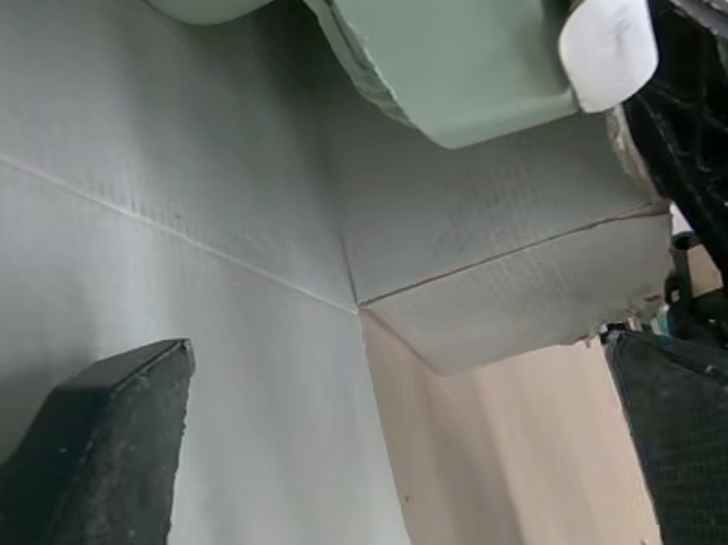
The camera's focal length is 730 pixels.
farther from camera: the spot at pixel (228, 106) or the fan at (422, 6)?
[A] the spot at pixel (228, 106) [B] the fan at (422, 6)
A
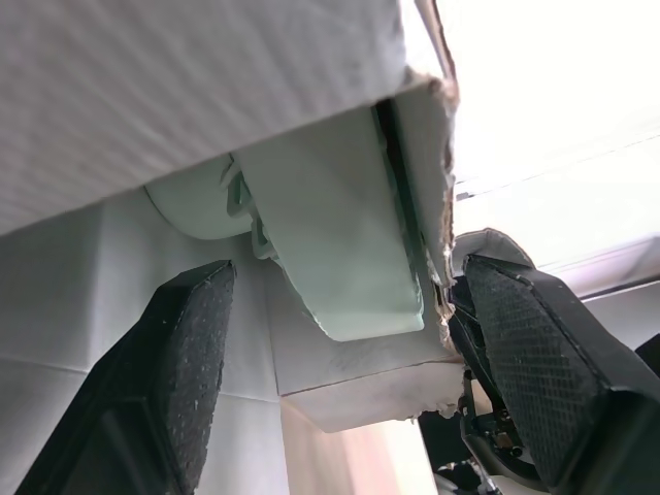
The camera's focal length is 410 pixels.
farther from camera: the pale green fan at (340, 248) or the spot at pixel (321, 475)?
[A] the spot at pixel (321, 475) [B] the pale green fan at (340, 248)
A
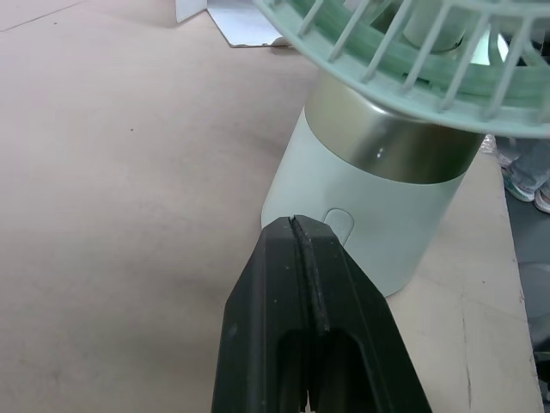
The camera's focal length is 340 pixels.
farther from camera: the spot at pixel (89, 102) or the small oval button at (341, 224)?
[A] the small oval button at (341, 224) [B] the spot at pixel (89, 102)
B
